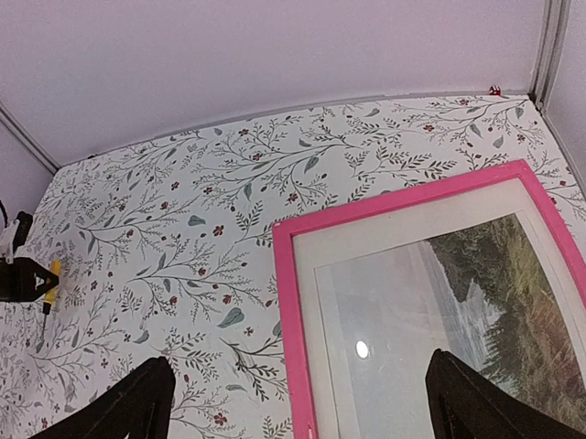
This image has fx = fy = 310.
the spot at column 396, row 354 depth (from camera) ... 0.265 m.
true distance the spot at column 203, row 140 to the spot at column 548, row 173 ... 0.553 m.
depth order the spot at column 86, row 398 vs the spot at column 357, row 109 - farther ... The spot at column 357, row 109.
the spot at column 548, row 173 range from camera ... 0.315 m.
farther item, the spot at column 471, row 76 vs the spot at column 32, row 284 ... The spot at column 471, row 76.
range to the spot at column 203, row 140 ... 0.536 m.
